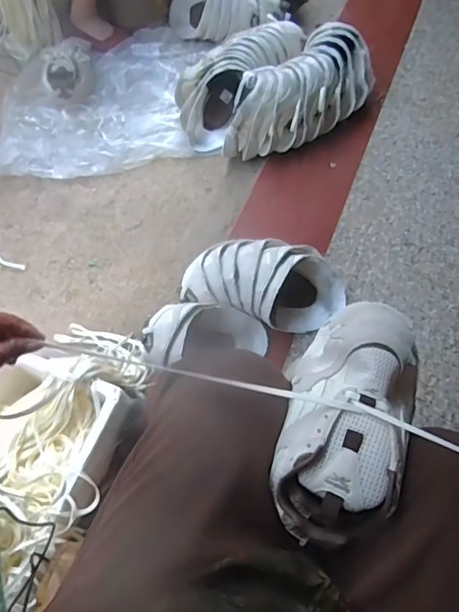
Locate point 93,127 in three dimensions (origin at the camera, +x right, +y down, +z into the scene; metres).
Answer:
(-0.367, -0.483, 1.296)

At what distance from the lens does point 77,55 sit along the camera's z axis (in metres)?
1.335

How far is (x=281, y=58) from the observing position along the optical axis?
4.107 ft

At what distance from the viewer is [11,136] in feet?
4.149

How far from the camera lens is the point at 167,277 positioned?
1070mm

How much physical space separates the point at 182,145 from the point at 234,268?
502 millimetres

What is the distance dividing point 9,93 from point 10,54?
11.12 inches

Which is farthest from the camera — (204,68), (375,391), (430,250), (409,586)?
(204,68)

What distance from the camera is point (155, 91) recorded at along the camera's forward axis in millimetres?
1353

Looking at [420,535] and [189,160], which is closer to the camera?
[420,535]

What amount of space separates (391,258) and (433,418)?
36.0 centimetres

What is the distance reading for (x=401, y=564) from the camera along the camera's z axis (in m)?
0.407

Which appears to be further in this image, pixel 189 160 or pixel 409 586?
pixel 189 160

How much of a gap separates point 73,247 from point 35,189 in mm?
218

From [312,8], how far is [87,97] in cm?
74.9

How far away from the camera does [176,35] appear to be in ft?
4.816

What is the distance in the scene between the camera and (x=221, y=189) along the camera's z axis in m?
1.168

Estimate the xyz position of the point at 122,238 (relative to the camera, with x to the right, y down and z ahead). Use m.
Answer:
(-0.255, -0.161, 1.137)

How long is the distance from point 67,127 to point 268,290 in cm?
79.5

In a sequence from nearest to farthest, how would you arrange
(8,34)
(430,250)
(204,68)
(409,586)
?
1. (409,586)
2. (430,250)
3. (204,68)
4. (8,34)

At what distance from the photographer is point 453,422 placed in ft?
2.956

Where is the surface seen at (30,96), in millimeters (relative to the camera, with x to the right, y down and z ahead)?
(-566, -597, 1361)

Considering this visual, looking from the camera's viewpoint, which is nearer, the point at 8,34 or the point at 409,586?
the point at 409,586
